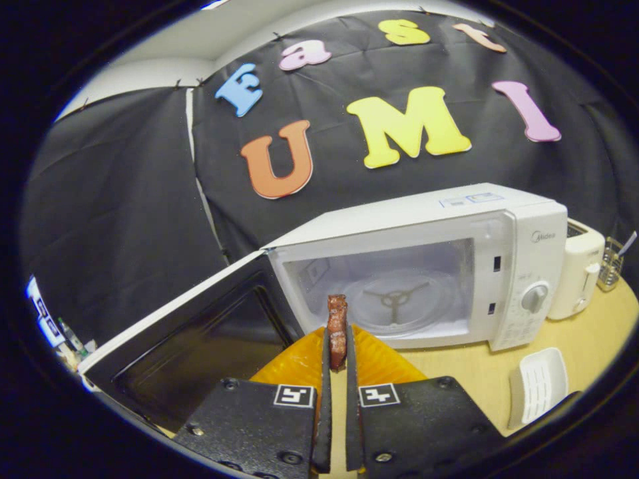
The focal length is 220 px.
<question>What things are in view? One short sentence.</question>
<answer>An open microwave, a toaster, a white slotted dish, a metal holder, a gripper holding a brown item, and colourful letters on a black curtain.</answer>
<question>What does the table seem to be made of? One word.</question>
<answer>Wood</answer>
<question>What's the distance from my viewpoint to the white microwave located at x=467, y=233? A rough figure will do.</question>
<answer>21 cm</answer>
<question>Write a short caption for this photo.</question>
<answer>A gripper holds a brown, sausage-like item in front of an open white microwave.</answer>
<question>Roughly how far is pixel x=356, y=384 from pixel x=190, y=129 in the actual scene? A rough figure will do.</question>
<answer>129 cm</answer>
